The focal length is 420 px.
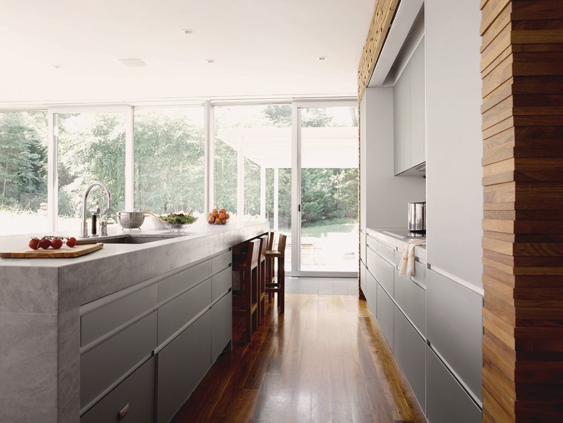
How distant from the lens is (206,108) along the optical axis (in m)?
6.57

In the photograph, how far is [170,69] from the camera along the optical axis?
17.0 ft

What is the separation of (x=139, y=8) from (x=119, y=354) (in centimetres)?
327

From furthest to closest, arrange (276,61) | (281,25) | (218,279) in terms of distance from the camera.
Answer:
(276,61)
(281,25)
(218,279)

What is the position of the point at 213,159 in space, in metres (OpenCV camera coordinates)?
(-1.08, -0.81, 6.58)

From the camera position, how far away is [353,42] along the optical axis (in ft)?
14.4

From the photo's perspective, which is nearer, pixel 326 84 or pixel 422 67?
pixel 422 67

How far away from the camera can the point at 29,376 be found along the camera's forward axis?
1141mm

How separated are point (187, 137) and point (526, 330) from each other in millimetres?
6175

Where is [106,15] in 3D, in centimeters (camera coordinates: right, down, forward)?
(-161, -180, 383)

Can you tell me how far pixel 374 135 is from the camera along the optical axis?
466cm

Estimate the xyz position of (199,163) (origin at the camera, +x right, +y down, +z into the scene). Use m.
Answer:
(-1.31, -0.76, 6.63)

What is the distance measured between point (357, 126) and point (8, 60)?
4.65m

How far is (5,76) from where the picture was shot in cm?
550

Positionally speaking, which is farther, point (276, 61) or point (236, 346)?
point (276, 61)

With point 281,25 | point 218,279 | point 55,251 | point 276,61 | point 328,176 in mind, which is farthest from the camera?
point 328,176

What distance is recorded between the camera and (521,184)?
1048 mm

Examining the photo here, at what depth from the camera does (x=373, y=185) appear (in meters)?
4.63

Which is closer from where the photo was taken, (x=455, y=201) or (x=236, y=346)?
(x=455, y=201)

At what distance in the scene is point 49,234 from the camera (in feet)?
7.84

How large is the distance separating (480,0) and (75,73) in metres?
5.32

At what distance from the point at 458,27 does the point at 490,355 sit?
1.14 metres

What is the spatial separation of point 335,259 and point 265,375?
3896 millimetres
